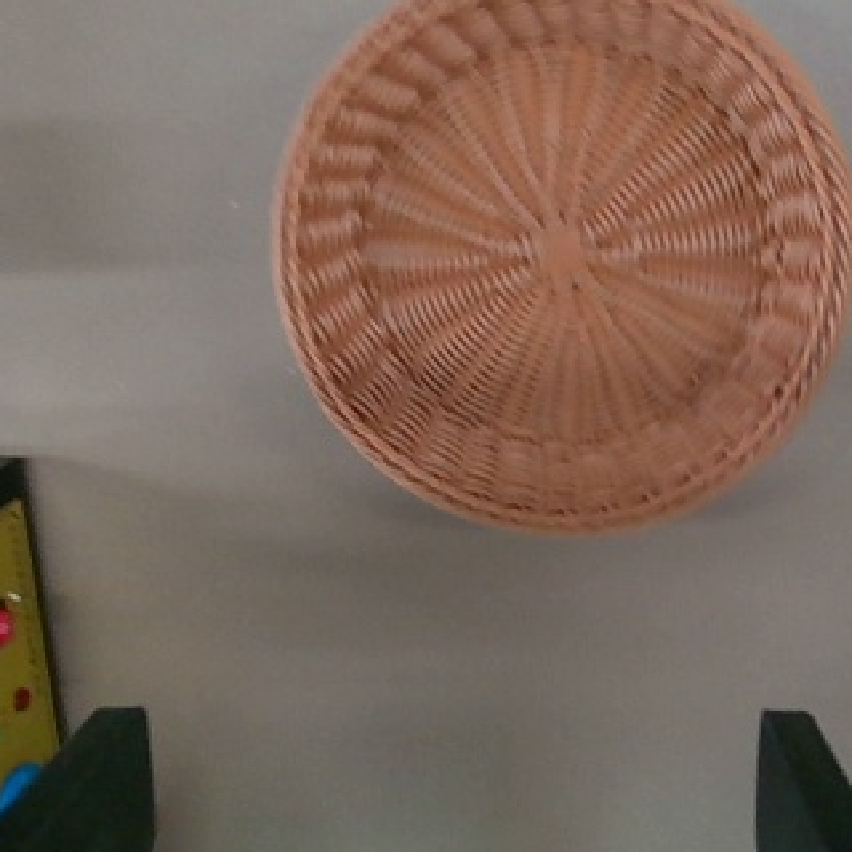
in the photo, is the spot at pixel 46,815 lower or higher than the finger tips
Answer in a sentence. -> The spot at pixel 46,815 is lower in the photo.
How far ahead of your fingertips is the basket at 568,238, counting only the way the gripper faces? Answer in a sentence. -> Counting only the direction the gripper points, the basket at 568,238 is ahead of the jaw tips by 41.0 centimeters.
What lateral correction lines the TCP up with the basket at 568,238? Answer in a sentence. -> With respect to the gripper tips, the lateral displacement of the basket at 568,238 is 3.0 centimeters right.
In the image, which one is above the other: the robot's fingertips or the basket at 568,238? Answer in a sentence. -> The basket at 568,238 appears above the robot's fingertips in the image.
